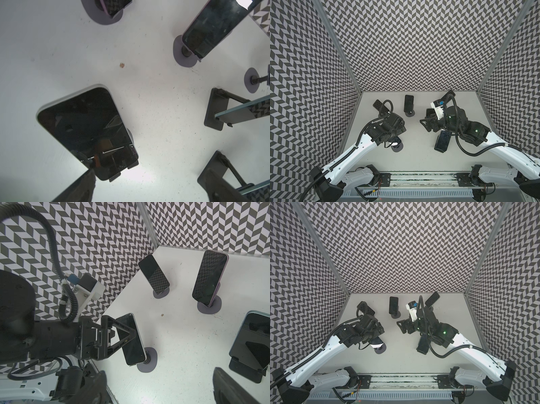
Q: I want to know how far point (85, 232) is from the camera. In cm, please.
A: I'd estimate 58.3 cm.
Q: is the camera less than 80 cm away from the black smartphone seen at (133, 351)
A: Yes
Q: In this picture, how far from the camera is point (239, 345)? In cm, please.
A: Approximately 22.8 cm.
